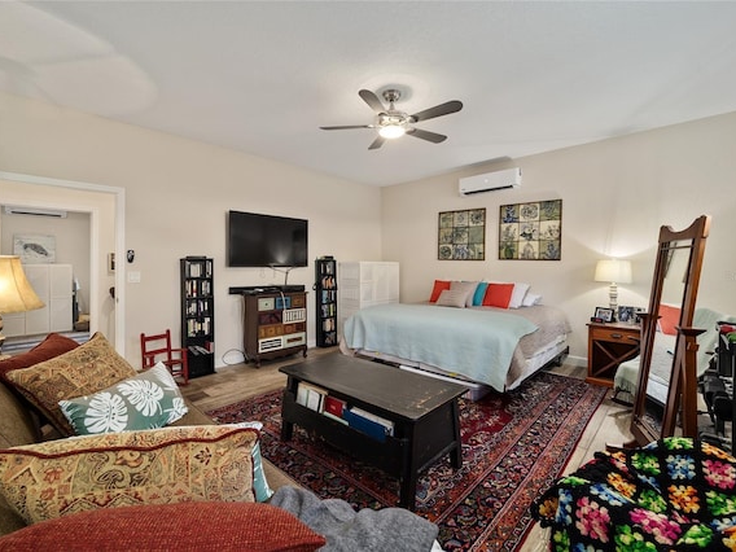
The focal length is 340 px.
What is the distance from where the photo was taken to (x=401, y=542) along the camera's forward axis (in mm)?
846

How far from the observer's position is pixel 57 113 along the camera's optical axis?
2.92 meters

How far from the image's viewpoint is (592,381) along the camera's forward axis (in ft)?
11.4

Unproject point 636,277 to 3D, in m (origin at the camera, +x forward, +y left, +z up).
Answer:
(3.79, -2.89, -0.02)

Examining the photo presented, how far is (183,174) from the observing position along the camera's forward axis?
3.70 meters

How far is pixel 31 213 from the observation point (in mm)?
5824

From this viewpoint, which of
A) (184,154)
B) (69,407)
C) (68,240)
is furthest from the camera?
(68,240)

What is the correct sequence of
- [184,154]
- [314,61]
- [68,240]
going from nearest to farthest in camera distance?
1. [314,61]
2. [184,154]
3. [68,240]

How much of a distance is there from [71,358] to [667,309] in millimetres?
3252

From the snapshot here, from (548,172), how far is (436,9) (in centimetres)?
308

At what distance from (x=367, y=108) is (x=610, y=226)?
9.91 feet

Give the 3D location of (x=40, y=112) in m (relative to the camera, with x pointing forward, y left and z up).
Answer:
(2.83, 2.81, 1.40)

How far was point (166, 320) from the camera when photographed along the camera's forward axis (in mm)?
3612

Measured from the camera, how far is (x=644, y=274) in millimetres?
3737

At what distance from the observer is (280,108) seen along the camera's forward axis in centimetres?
301

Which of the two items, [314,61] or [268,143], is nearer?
[314,61]

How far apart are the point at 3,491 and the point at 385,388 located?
1.61m

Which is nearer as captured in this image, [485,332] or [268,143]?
[485,332]

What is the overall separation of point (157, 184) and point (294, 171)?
1.78m

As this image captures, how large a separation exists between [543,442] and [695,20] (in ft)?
8.84

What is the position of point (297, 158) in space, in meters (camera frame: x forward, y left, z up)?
(4.43, 0.93, 1.53)

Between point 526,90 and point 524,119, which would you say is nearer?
point 526,90

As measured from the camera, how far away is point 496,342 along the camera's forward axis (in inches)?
113
